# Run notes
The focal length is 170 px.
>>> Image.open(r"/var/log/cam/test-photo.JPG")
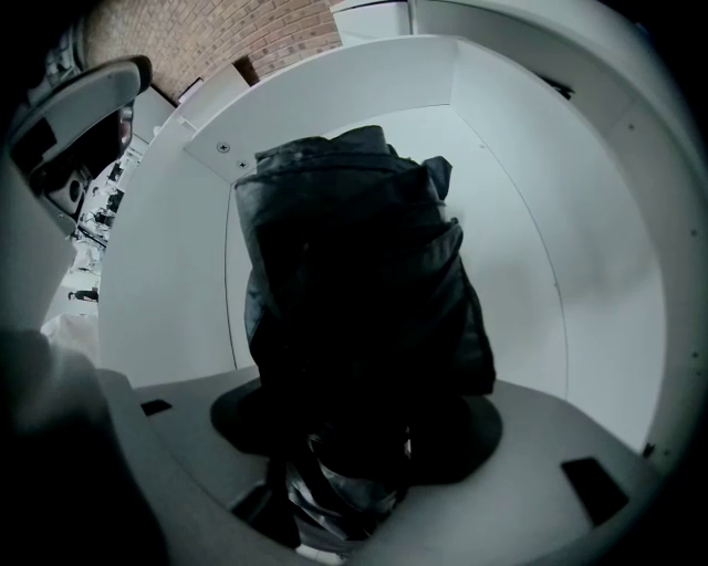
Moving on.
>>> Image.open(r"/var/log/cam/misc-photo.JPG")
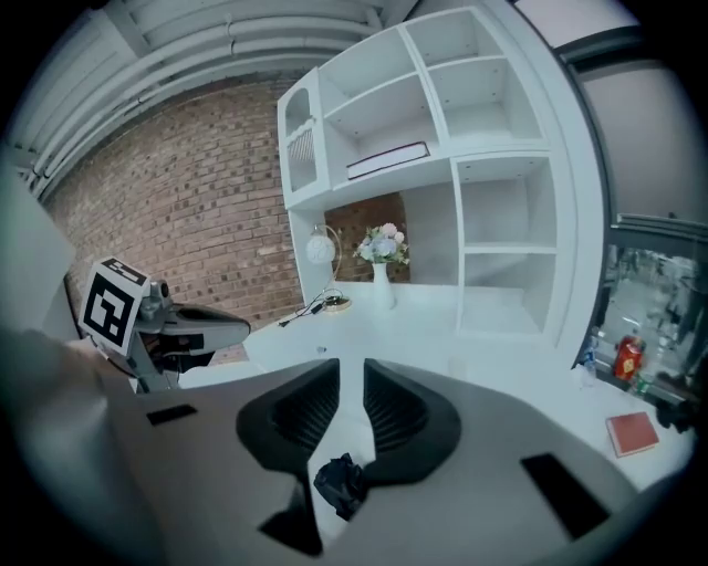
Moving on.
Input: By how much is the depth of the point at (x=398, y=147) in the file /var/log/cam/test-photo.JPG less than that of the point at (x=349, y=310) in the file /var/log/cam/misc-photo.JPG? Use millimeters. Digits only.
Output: 634
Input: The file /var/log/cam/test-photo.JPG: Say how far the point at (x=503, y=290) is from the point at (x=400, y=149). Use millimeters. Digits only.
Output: 144
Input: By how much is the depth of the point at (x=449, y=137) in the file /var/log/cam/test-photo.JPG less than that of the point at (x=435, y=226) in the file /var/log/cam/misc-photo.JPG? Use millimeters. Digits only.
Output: 869
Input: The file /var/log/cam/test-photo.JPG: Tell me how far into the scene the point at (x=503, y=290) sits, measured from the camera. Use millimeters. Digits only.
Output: 93
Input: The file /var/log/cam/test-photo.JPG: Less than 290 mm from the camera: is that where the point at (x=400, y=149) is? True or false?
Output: true
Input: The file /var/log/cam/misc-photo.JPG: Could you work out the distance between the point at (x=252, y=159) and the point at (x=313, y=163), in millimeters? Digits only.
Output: 609
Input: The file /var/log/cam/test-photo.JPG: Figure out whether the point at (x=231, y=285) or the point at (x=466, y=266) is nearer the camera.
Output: point at (x=466, y=266)
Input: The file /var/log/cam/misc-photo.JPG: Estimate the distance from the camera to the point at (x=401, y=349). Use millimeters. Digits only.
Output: 439
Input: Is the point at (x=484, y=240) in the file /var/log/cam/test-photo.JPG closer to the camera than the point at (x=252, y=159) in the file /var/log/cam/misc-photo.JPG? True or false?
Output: true
